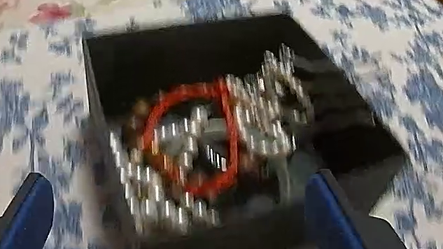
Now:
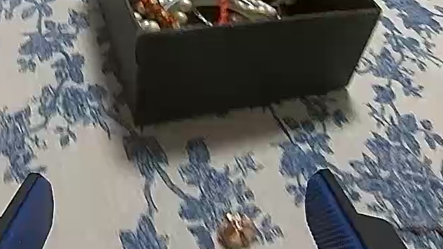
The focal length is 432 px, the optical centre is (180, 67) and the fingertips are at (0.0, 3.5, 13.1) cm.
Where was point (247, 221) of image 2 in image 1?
out of view
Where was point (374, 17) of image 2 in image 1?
[400, 162]
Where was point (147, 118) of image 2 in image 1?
out of view
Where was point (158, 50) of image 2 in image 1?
[157, 238]
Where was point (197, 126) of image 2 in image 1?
out of view
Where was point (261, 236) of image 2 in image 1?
out of view
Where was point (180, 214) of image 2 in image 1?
out of view
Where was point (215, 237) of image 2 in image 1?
out of view
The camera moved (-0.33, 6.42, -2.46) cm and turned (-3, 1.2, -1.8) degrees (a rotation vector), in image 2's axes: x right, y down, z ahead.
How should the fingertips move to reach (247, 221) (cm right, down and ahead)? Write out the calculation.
Match in image 1: out of view, so can't triangulate
Depth ≈ 17.2 cm
Right of the camera ≈ 2.8 cm
Down from the camera ≈ 6.5 cm
From the fingertips = (right, down, depth) − fingertips = (2.8, 6.5, 17.2) − (0.0, 3.5, 13.1) = (2.8, 3.0, 4.1) cm
Would closing now pinch that exact spot? no
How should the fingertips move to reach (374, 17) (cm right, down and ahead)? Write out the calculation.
Match in image 1: (400, 162)
Lens distortion: too large to triangulate
Depth ≈ 20.3 cm
Right of the camera ≈ 9.8 cm
Down from the camera ≈ -2.6 cm
From the fingertips = (right, down, depth) − fingertips = (9.8, -2.6, 20.3) − (0.0, 3.5, 13.1) = (9.8, -6.1, 7.2) cm
Would closing now pinch that exact spot? no
